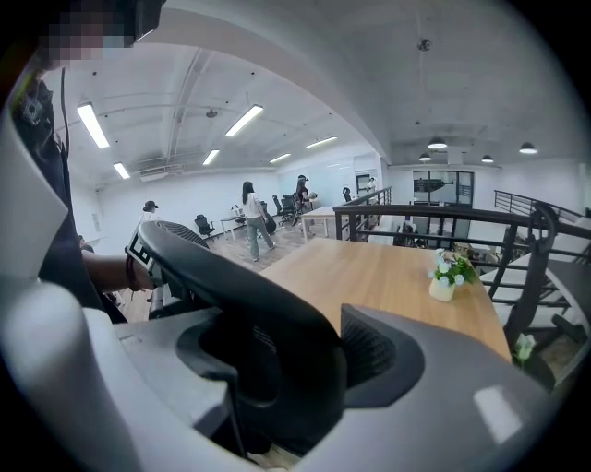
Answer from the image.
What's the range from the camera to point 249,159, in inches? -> 237.4 in.
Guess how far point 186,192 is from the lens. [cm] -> 455.8 cm.
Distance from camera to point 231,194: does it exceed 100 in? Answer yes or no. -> Yes.
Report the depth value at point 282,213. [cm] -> 558.5 cm.
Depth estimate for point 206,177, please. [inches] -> 197.4 in.
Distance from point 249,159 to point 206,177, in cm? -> 222.1 cm.
